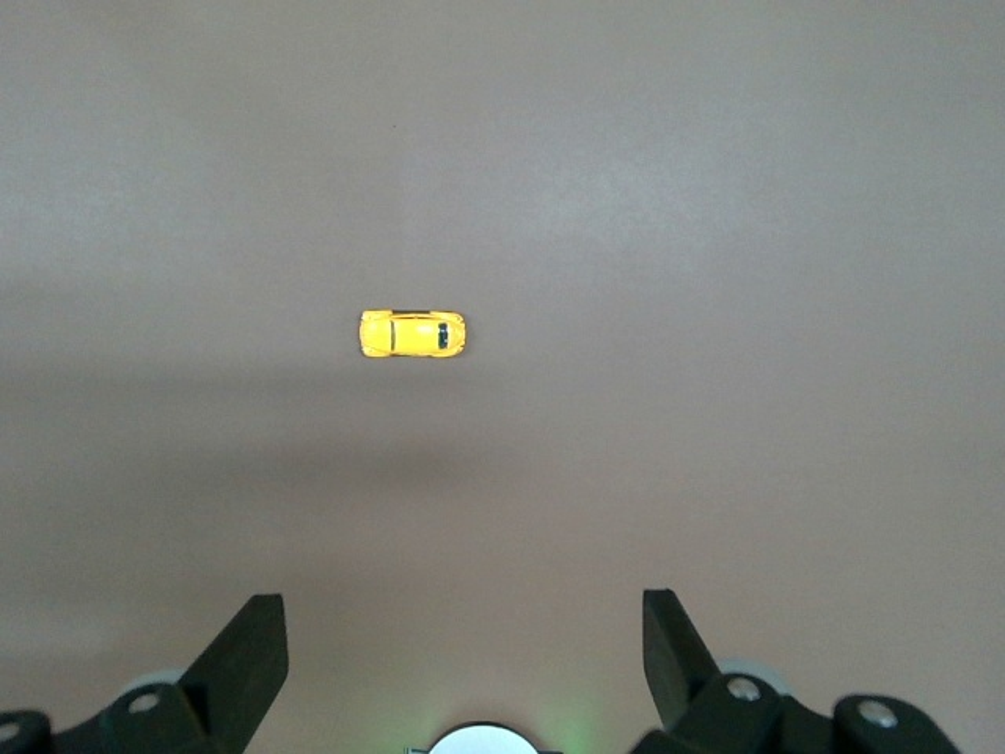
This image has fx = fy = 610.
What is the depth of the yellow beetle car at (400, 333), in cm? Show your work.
Physical size ≈ 10.2 cm
Opposite edges: (360, 333), (465, 333)
Size in pixels = 465 - 360 = 105 px
Depth = focal length × physical size / size in pixels = 610 × 10.2 / 105 = 59.3 cm
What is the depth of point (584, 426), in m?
0.640
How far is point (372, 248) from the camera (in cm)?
61.2
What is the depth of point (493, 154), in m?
0.594
